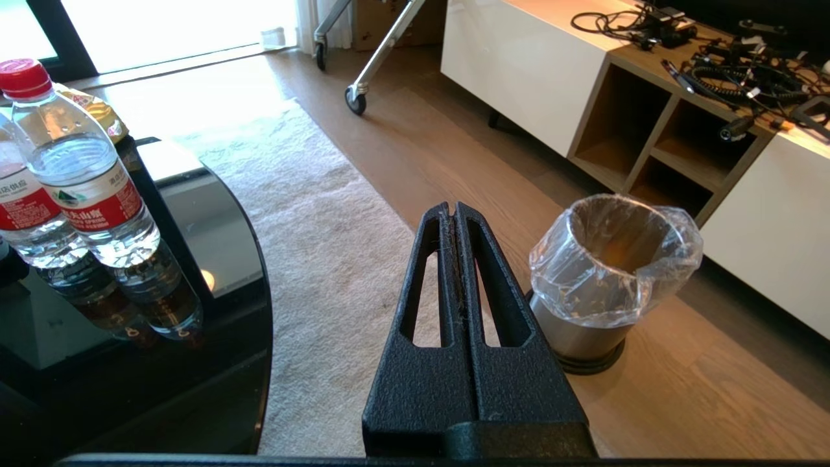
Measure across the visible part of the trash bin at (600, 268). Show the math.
True span: about 21.3 cm
Edge pixels: (552, 225), (648, 311)
Apparent span = sqrt((648 - 552)^2 + (311 - 225)^2) = 129 px
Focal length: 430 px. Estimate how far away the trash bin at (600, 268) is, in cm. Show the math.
Distance = focal length * true span / apparent span = 430 * 21.3 / 129 = 71.0 cm
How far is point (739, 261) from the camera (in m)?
0.91
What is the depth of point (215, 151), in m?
1.30
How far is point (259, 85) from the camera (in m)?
1.60
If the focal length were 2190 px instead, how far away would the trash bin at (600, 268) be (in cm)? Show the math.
Distance = focal length * true span / apparent span = 2190 * 21.3 / 129 = 361.6 cm
